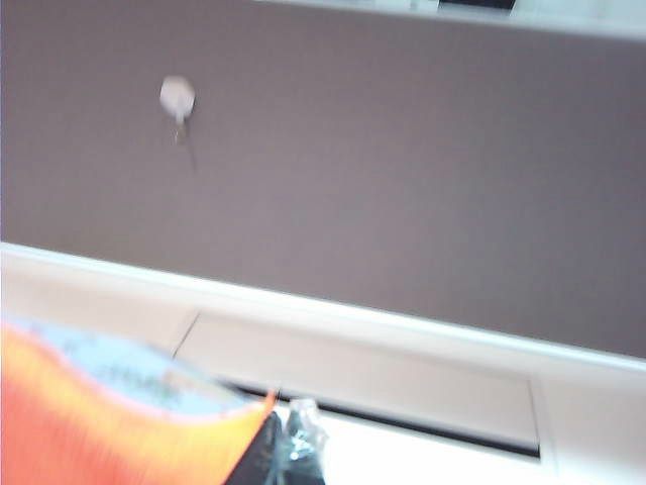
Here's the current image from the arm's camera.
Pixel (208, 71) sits 39 centimeters from the camera.
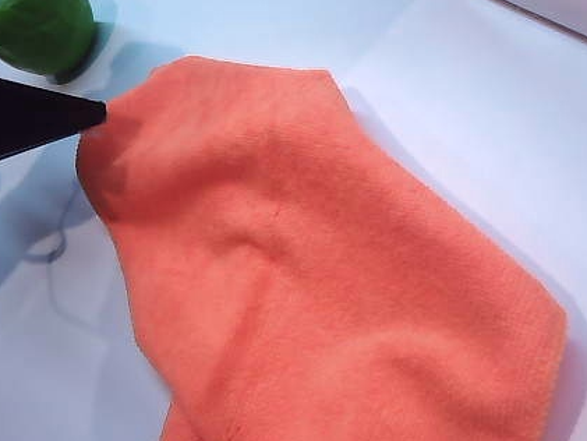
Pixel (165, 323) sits 31 centimeters from the camera.
